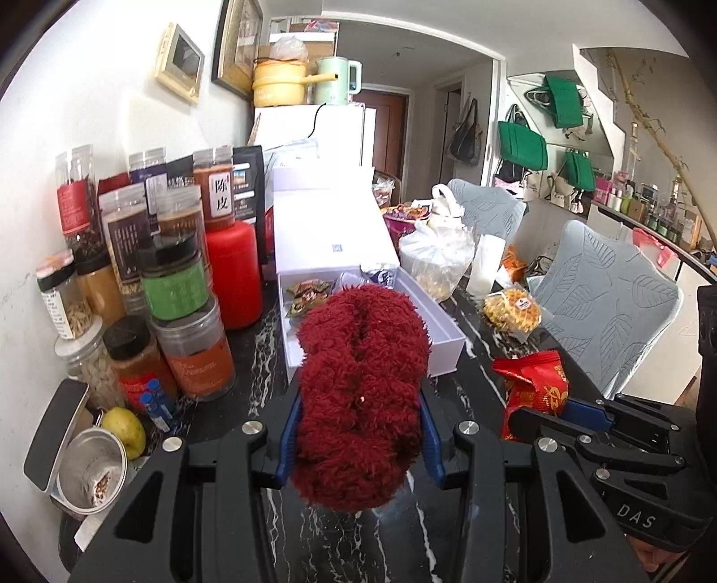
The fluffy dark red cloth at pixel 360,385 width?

47mm

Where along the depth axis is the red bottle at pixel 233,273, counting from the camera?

357mm

